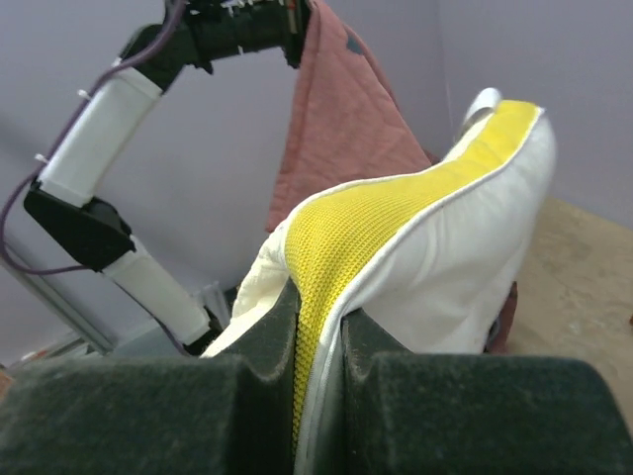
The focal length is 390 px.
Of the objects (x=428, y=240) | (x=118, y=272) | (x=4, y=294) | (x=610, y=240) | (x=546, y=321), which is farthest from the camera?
(x=4, y=294)

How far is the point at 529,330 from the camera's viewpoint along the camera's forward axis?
2.043ft

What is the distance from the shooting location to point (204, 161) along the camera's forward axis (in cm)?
81.8

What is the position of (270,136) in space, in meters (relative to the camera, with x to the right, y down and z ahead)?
(-0.115, -0.233, 0.850)

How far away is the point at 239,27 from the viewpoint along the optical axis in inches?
18.42

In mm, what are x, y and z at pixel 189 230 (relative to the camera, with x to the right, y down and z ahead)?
(-304, -29, 882)

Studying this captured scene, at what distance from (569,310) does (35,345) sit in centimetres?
110.9

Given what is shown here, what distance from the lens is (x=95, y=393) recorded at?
3.2 cm

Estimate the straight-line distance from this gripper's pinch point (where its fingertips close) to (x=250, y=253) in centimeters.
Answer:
84.6

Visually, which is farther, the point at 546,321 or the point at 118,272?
the point at 546,321

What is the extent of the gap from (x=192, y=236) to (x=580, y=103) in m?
0.819

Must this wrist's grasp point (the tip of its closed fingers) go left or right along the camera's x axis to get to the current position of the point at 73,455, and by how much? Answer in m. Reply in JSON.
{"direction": "left", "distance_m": 0.018}

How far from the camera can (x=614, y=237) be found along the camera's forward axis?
0.705 m

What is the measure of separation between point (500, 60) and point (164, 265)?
2.810 feet

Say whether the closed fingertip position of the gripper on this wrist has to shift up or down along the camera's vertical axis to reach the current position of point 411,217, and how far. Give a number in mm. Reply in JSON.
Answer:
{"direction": "up", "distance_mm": 25}

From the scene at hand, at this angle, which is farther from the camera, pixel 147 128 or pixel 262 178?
pixel 262 178

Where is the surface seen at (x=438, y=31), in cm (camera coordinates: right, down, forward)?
(26.9, -49.2, 89.5)

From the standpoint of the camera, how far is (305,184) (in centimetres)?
50.8

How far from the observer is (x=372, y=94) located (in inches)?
19.84

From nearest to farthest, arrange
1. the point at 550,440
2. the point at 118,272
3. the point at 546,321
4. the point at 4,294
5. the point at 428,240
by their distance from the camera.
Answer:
the point at 550,440, the point at 428,240, the point at 118,272, the point at 546,321, the point at 4,294

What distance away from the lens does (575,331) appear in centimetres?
59.6

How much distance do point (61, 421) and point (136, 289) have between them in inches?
23.29

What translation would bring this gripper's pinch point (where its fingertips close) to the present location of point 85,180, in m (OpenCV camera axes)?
(-0.295, -0.093, 0.330)

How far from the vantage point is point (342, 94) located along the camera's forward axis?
0.495 m

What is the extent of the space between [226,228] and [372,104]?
0.523 m

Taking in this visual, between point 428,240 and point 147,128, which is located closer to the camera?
point 428,240

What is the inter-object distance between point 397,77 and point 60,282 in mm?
877
